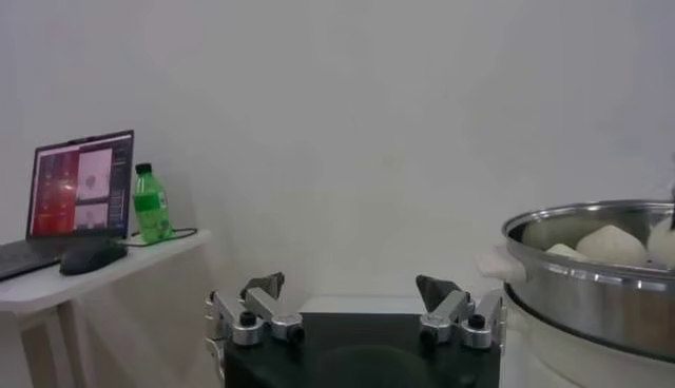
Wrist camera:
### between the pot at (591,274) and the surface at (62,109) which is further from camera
I think the surface at (62,109).

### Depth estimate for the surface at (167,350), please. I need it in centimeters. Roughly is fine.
Roughly 108 centimeters.

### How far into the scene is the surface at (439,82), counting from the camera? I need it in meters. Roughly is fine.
The camera is 0.69 meters from the surface at (439,82).

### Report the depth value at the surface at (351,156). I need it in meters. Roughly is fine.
About 0.78 meters.

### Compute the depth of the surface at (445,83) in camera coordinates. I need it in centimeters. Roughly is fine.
Roughly 69 centimeters from the viewpoint.

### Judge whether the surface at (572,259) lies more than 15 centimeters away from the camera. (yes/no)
Yes.

